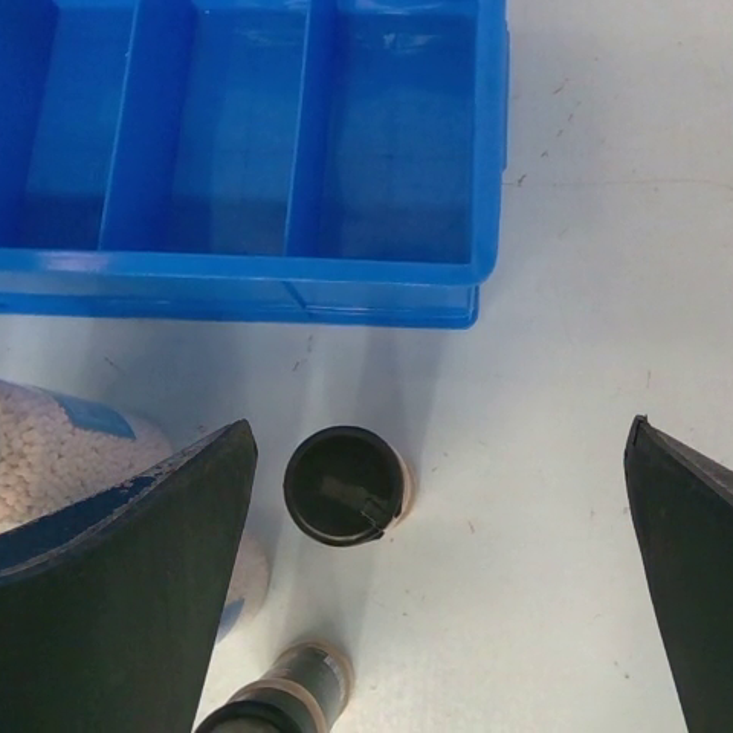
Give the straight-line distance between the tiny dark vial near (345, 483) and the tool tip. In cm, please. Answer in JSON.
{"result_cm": 8.4}
